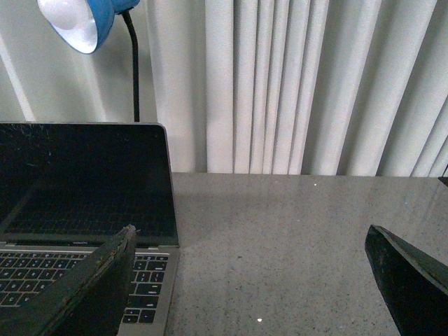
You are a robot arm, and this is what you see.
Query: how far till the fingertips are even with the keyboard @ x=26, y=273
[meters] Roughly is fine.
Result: About 0.19 meters, forward only.
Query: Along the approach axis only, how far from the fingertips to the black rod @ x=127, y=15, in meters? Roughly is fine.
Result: It's 0.41 meters.
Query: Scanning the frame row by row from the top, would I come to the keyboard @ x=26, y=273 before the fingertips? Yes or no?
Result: No.
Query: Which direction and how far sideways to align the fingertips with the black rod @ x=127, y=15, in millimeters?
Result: Estimate: 158 millimeters to the left.
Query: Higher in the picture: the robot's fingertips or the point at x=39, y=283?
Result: In the picture, the robot's fingertips appear higher than the point at x=39, y=283.
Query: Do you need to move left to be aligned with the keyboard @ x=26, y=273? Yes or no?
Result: yes
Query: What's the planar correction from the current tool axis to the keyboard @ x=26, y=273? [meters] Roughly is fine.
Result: It's 0.28 meters to the left and 0.25 meters down.
